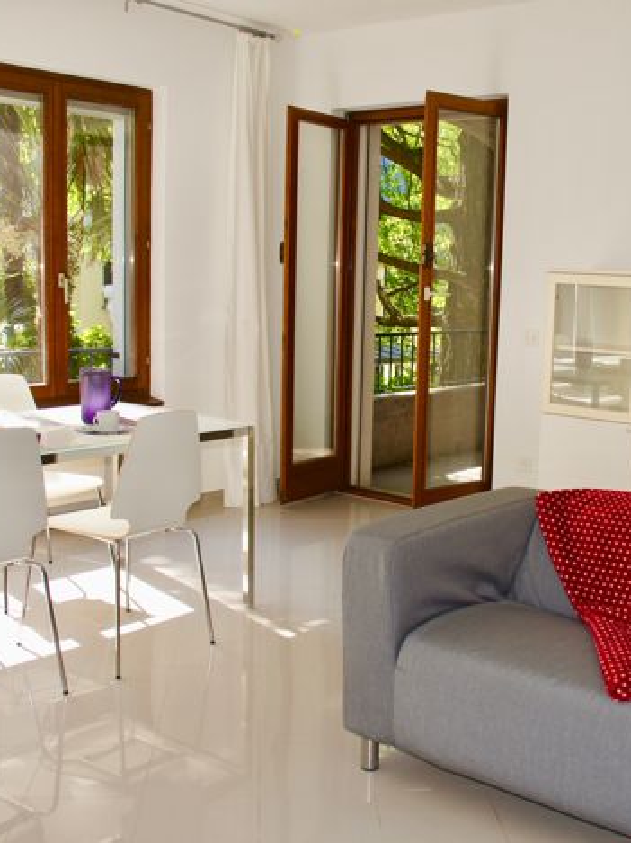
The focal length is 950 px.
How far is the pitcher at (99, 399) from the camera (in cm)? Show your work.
Edges: (94, 367), (94, 424)
Real size ≈ 22.5 cm
Size in the image = 424 − 367 = 57 px
Depth = focal length × real size / size in the image = 950 × 22.5 / 57 = 375.0 cm
